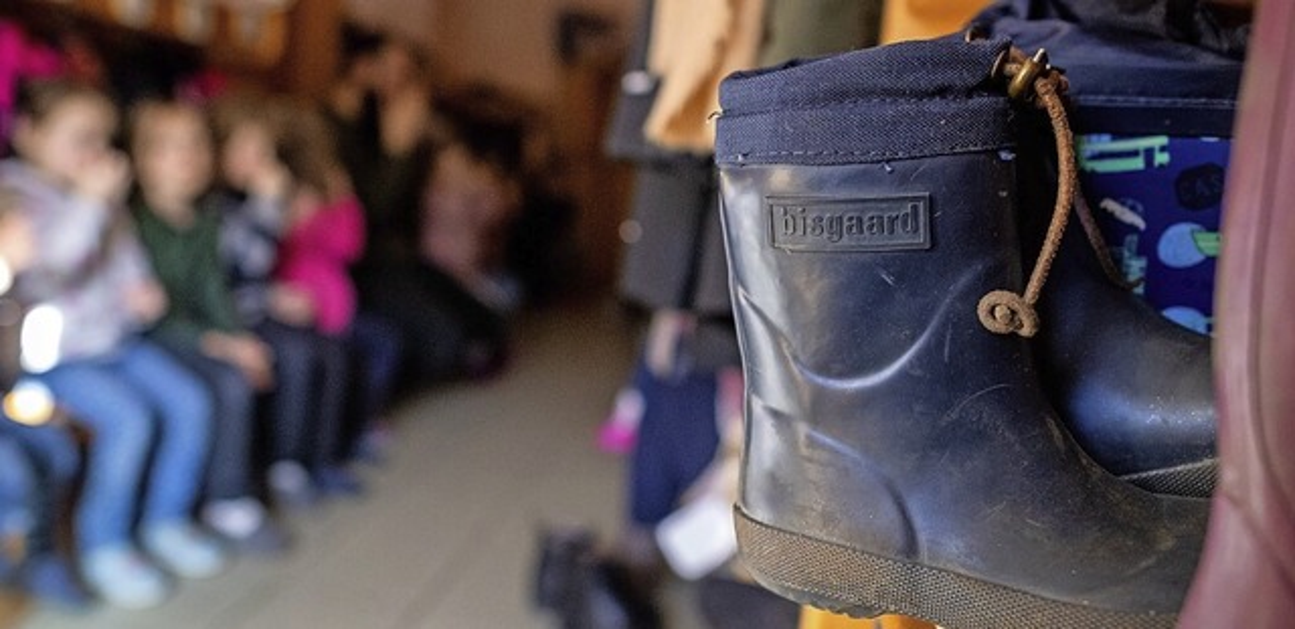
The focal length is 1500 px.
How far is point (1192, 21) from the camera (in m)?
1.337
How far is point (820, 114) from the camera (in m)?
1.216
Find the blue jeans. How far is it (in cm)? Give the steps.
Pixel: (128, 437)
Edges: (128, 541), (134, 340)
Apparent size = sqrt((134 - 128)**2 + (541 - 340)**2) = 201 px
True size ~ 32.3 cm
Distance from the camera = focal length * true size / apparent size = 1500 * 32.3 / 201 = 241.0 cm
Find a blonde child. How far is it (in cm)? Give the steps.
Pixel: (203, 308)
Edges: (158, 102), (255, 551)
Apparent size = sqrt((255 - 158)**2 + (551 - 102)**2) = 459 px
True size ~ 80.9 cm
Distance from the camera = focal length * true size / apparent size = 1500 * 80.9 / 459 = 264.4 cm
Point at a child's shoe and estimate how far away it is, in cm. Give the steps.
Pixel: (124, 577)
Edges: (81, 559), (168, 595)
Apparent size = sqrt((168 - 81)**2 + (595 - 559)**2) = 94 px
True size ~ 14.5 cm
Distance from the camera = focal length * true size / apparent size = 1500 * 14.5 / 94 = 231.4 cm
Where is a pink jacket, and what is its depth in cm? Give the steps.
Pixel: (326, 261)
Edges: (324, 332), (328, 205)
Apparent size = sqrt((328 - 324)**2 + (332 - 205)**2) = 127 px
True size ~ 25.8 cm
Distance from the camera = focal length * true size / apparent size = 1500 * 25.8 / 127 = 304.7 cm
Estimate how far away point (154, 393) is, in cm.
246.9
